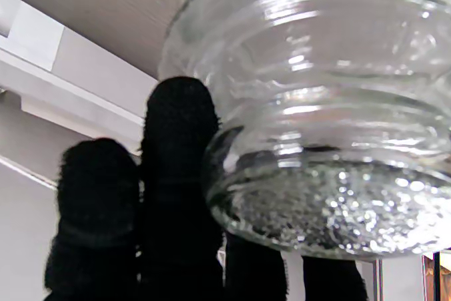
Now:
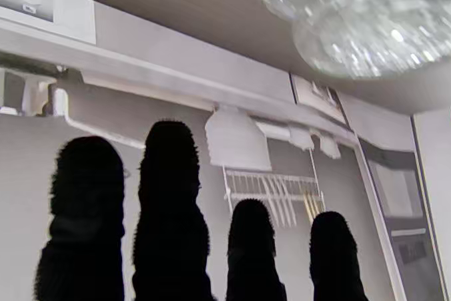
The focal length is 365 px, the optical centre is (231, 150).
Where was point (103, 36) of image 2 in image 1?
[63, 64]
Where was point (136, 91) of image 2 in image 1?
[84, 130]
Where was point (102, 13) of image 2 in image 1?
[69, 41]
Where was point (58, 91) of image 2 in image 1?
out of view
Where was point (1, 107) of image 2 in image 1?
out of view
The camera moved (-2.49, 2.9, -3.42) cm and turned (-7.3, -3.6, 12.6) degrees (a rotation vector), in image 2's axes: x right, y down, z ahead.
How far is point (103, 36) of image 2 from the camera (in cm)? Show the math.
Same point in image 1: (63, 64)
Lens distortion: small
Without the rotation = (63, 64) rotated by (7.3, 3.6, -12.6) degrees = (65, 54)
Parallax in x = 65 - 103 = -38 px
Pixels from centre = 65 - 231 = -166 px
Depth = (focal length * move right - pixels from centre * move ahead) / parallax = (365 * (-2.49) - (-166) * (-3.42)) / (-38) = (-908.85 - 567.72) / (-38) = -1476.57 / (-38) = 38.9 cm
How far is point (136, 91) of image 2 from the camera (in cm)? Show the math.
Same point in image 1: (84, 130)
Lens distortion: small
Without the rotation = (84, 130) rotated by (7.3, 3.6, -12.6) degrees = (103, 114)
Parallax in x = 103 - 136 = -33 px
Pixels from centre = 103 - 231 = -128 px
Depth = (focal length * move right - pixels from centre * move ahead) / parallax = (365 * (-2.49) - (-128) * (-3.42)) / (-33) = (-908.85 - 437.76) / (-33) = -1346.61 / (-33) = 40.8 cm
